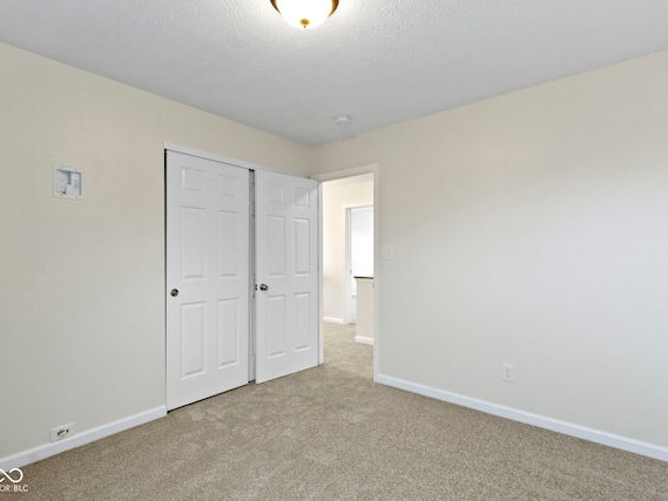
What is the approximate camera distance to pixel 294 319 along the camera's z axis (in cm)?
386

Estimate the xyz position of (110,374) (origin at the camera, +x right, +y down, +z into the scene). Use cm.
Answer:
(-150, 84, 261)

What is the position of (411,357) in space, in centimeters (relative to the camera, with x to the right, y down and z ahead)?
(69, 94, 329)

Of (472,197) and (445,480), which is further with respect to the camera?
(472,197)

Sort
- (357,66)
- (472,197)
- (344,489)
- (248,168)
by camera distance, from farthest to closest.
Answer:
1. (248,168)
2. (472,197)
3. (357,66)
4. (344,489)

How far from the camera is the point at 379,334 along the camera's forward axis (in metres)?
3.52

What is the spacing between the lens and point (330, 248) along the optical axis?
6508mm

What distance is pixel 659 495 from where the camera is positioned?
1813 millimetres

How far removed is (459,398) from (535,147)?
200 cm

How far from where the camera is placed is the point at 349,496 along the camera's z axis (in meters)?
1.87

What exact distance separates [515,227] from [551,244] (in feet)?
0.87

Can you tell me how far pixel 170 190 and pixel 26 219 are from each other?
91cm

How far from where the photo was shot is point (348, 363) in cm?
415

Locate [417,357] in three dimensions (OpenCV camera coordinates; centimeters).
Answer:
(73, 93, 325)

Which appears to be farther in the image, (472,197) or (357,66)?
(472,197)

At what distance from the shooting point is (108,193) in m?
2.61

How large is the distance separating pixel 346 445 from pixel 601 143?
8.23ft

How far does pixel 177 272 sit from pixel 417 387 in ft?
7.23

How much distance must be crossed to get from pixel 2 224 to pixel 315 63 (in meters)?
2.02

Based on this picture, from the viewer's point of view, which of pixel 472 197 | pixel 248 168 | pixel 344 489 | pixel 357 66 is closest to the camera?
pixel 344 489

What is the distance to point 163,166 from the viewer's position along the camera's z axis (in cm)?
292

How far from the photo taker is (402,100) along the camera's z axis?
9.42ft

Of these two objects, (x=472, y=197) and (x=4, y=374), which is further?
(x=472, y=197)
